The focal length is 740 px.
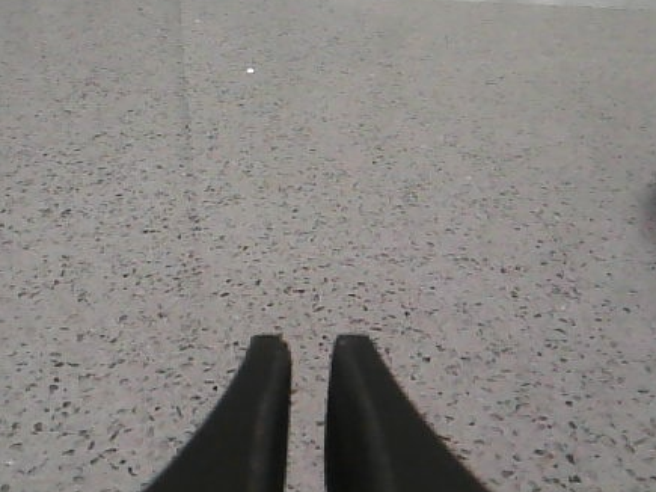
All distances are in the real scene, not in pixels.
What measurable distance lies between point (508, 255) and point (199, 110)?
0.183 m

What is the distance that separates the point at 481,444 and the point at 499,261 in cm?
8.9

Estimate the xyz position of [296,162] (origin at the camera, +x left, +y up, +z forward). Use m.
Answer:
(0.014, 0.038, 0.335)

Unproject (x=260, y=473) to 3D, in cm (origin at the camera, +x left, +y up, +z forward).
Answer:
(0.7, -2.3, 7.8)

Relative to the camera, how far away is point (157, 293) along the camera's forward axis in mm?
249

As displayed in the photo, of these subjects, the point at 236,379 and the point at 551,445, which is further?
the point at 551,445

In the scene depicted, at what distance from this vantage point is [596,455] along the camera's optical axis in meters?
0.202

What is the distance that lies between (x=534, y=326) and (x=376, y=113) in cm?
17.5

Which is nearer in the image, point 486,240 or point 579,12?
point 486,240

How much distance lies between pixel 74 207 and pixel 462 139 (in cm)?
18.5

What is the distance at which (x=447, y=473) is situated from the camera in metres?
0.080

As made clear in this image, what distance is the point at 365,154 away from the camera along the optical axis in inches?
13.54

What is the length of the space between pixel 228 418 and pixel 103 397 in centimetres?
13.3

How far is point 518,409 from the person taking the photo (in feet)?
0.702

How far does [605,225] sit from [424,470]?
0.801 ft

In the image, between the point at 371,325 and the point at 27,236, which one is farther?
the point at 27,236

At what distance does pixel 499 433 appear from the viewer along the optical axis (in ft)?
0.676

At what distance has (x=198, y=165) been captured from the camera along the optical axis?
0.327m

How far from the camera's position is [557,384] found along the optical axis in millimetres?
223

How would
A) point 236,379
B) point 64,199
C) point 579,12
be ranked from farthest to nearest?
point 579,12 → point 64,199 → point 236,379

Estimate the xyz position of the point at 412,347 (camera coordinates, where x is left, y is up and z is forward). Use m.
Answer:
(-0.026, -0.031, 0.232)

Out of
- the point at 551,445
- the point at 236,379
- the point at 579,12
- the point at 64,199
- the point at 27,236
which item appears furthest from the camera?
the point at 579,12

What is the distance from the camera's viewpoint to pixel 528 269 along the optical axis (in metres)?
0.271
